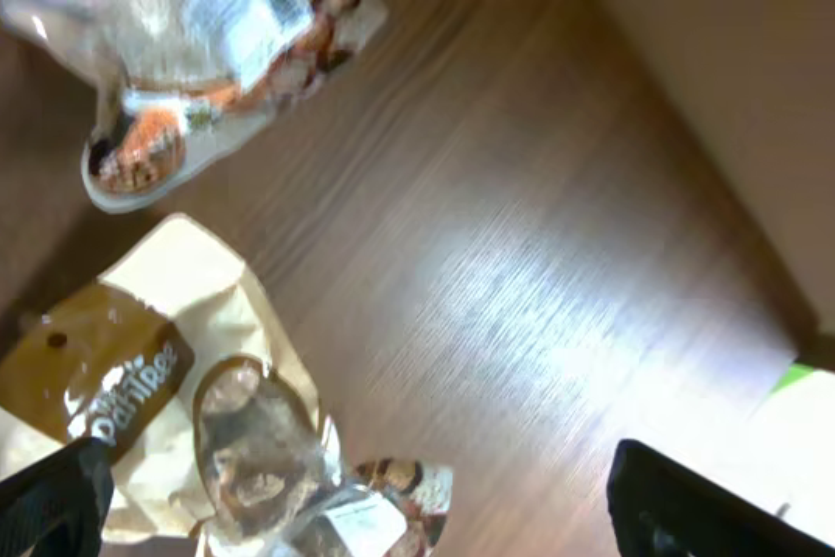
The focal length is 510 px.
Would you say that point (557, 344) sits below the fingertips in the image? No.
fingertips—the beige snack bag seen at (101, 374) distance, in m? About 0.167 m.
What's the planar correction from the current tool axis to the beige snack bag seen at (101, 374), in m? Left 0.113 m, down 0.057 m.
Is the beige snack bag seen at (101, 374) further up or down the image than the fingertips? Up.
